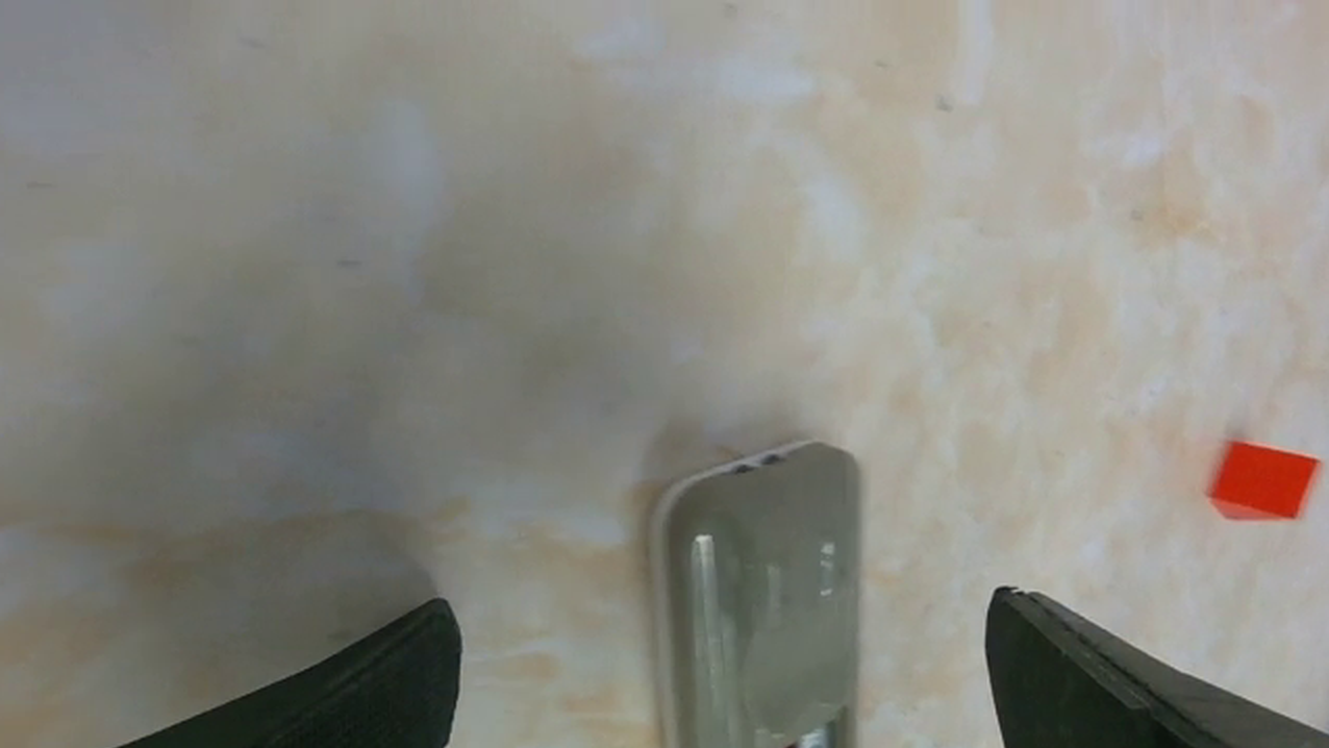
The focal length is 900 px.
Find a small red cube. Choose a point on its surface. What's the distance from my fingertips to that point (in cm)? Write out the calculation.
Where the fingertips would meet: at (735, 617), depth ≈ 14.9 cm
Small red cube: at (1263, 474), depth ≈ 35.5 cm
Forward = object depth - fingertip depth = 35.5 - 14.9 = 20.6 cm
Right of the fingertips ≈ 21.0 cm
Down from the fingertips ≈ -3.0 cm
Distance = sqrt(forward^2 + right^2 + down^2) = sqrt(20.6^2 + 21.0^2 + (-3.0)^2) = 29.6 cm
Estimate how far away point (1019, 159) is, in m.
0.223
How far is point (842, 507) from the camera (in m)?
0.186
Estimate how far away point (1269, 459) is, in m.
0.354
